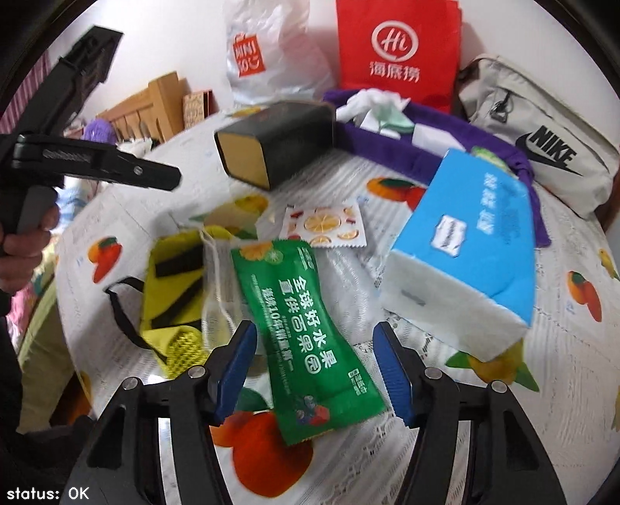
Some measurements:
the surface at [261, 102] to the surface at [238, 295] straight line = 48.8 centimeters
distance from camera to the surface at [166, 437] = 9.7 centimeters
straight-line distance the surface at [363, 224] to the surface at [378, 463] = 17.6 centimeters
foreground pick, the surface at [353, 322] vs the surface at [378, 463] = the surface at [378, 463]
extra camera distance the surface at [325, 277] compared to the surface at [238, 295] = 3.0 centimeters
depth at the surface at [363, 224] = 19.7 centimeters
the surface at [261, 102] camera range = 43.2 centimeters
